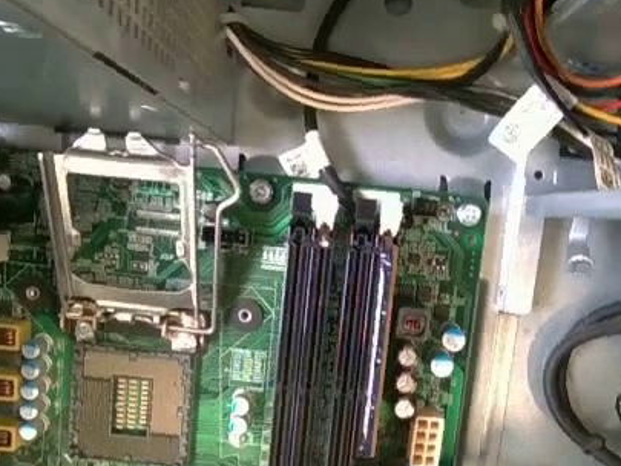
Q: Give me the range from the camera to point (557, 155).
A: Approximately 211 mm.
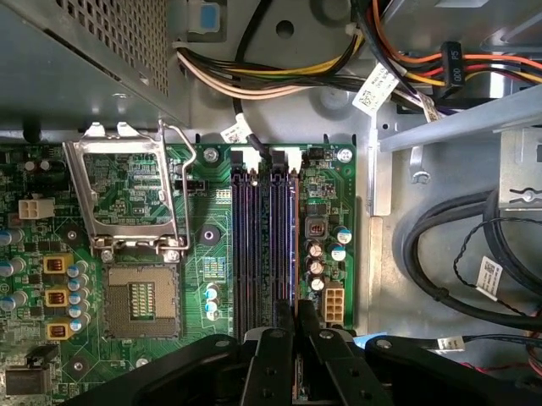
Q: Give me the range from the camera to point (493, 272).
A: Approximately 195 mm.
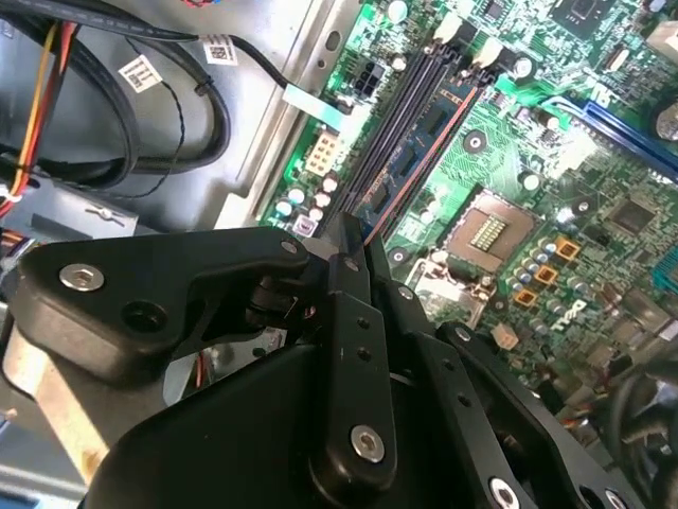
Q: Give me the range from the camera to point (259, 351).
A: Approximately 287 mm.
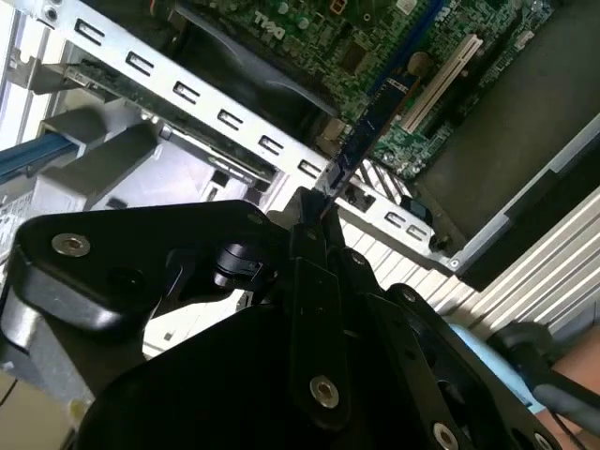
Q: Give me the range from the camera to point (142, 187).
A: Approximately 363 mm.
